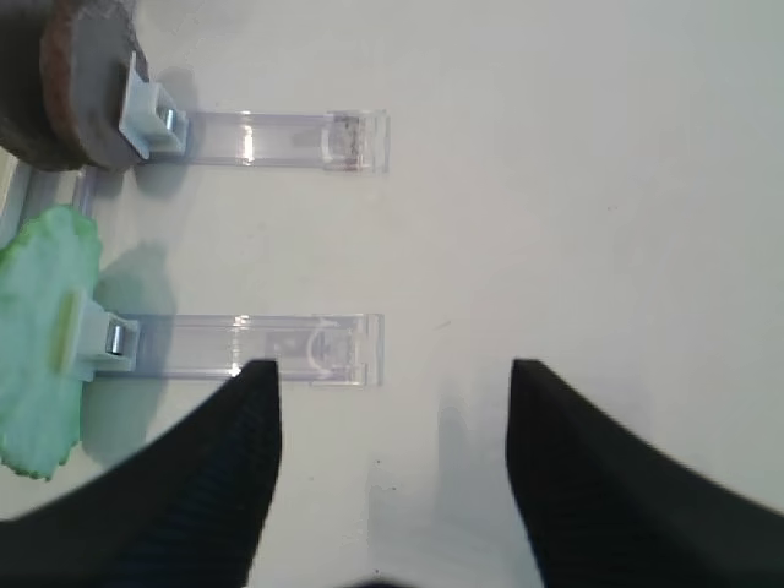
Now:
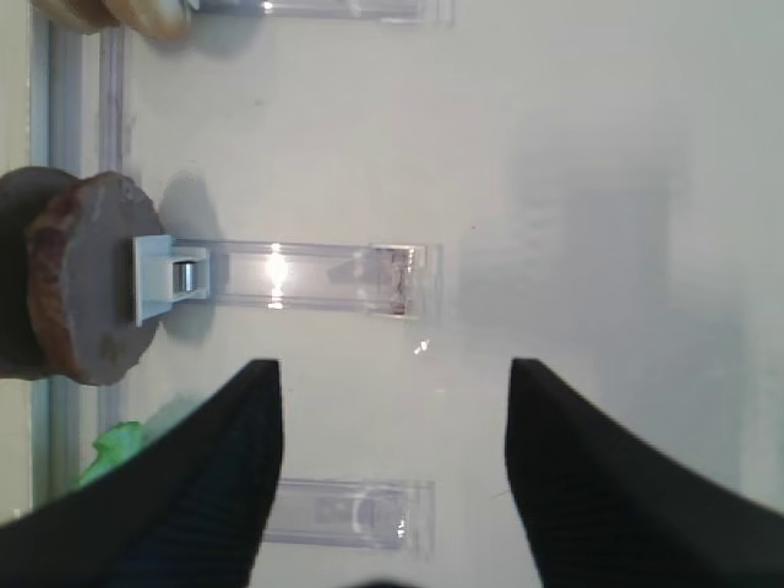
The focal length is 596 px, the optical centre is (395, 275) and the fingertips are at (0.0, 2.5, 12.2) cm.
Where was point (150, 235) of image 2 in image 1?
[141, 74]
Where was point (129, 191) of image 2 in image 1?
[131, 35]
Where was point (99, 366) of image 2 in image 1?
[85, 127]
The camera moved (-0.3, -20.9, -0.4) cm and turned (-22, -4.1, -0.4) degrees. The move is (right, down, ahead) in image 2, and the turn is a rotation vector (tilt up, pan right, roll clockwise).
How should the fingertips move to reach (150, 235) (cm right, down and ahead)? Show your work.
Same point in image 1: (141, 74)
Lens distortion: small
With the camera's turn undone = (141, 74) rotated by (22, 4.1, 0.4) degrees = (138, -226)
Parallax in y = -226 - 235 = -461 px
Pixels from centre = -226 - 275 = -501 px
Depth = (focal length · move down - pixels from centre · move ahead) / parallax = (596 · (-20.9) - (-501) · (-0.4)) / (-461) = (-12456.4 - 200.4) / (-461) = -12656.8 / (-461) = 27.5 cm
Right of the camera = (x - centre x) · depth / focal length = (150 - 395) · 27.5 / 596 = -11.3 cm
Down from the camera = (y - centre y) · depth / focal length = (235 - 275) · 27.5 / 596 = -1.8 cm
Offset = (right, down, depth) - fingertips = (-11.3, -1.8, 27.5) - (0.0, 2.5, 12.2) = (-11.3, -4.3, 15.3) cm
Would closing now pinch that exact spot? no
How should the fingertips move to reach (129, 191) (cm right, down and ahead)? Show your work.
Same point in image 1: (131, 35)
Lens distortion: small
With the camera's turn undone = (131, 35) rotated by (22, 4.1, 0.4) degrees = (118, -286)
Parallax in y = -286 - 191 = -477 px
Pixels from centre = -286 - 275 = -561 px
Depth = (focal length · move down - pixels from centre · move ahead) / parallax = (596 · (-20.9) - (-561) · (-0.4)) / (-477) = (-12456.4 - 224.4) / (-477) = -12680.8 / (-477) = 26.6 cm
Right of the camera = (x - centre x) · depth / focal length = (129 - 395) · 26.6 / 596 = -11.9 cm
Down from the camera = (y - centre y) · depth / focal length = (191 - 275) · 26.6 / 596 = -3.7 cm
Offset = (right, down, depth) - fingertips = (-11.9, -3.7, 26.6) - (0.0, 2.5, 12.2) = (-11.9, -6.2, 14.4) cm
Would closing now pinch that exact spot? no
